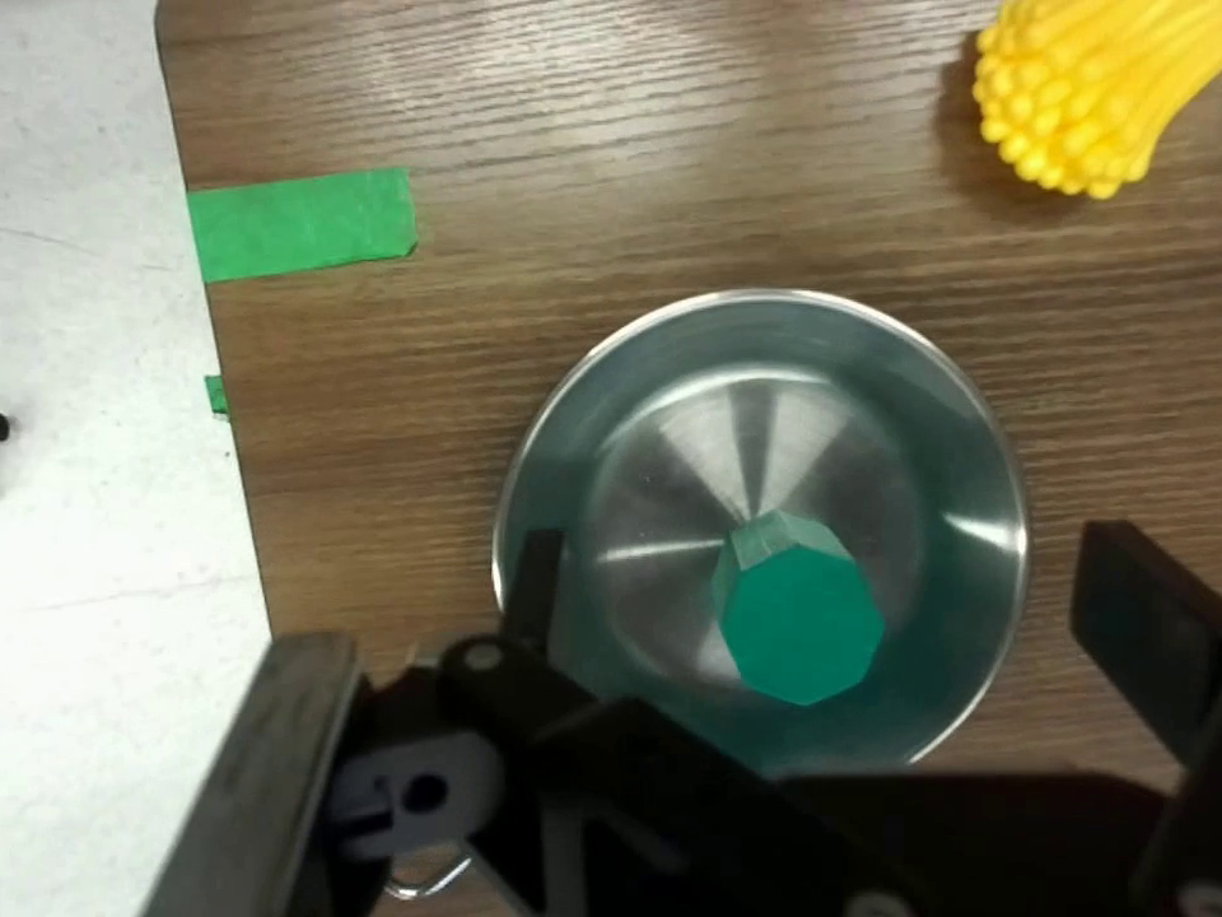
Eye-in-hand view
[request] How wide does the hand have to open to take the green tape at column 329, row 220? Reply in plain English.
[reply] Side to side, the width of the green tape at column 329, row 220 is about 24 millimetres.
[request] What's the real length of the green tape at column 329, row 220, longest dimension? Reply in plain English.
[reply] The length of the green tape at column 329, row 220 is about 60 millimetres.
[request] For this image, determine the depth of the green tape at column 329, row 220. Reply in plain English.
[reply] The camera sees the green tape at column 329, row 220 at a depth of 254 millimetres.
